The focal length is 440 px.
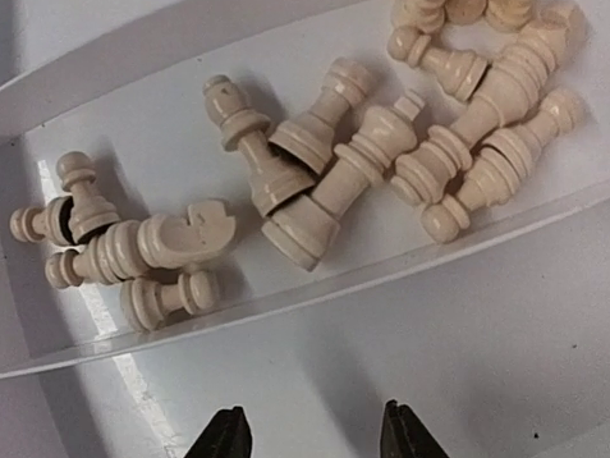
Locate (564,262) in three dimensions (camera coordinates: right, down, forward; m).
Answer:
(0.080, 0.011, 0.118)

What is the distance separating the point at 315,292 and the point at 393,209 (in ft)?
0.108

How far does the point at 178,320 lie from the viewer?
124 millimetres

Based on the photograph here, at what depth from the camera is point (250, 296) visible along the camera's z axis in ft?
0.417

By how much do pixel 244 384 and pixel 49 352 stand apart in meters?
0.073

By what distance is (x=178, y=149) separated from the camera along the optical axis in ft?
0.426

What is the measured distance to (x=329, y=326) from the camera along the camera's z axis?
0.125m

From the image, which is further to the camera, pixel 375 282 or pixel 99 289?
pixel 99 289

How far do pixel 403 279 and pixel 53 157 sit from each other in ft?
0.405

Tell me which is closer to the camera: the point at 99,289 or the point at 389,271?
the point at 389,271

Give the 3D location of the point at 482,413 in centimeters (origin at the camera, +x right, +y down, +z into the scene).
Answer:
(5.4, 5.7, 11.9)

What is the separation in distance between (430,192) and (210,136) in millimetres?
67

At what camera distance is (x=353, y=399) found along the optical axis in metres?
0.123

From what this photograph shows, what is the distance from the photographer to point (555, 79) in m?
0.118

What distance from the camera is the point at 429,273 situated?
12.2 centimetres

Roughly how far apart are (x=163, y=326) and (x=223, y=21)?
0.091 m

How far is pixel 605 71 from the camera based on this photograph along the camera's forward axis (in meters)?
0.117

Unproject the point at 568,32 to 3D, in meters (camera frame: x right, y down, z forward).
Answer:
(0.085, -0.061, 0.112)

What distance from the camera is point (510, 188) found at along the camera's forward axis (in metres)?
0.108

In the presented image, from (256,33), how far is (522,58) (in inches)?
3.17
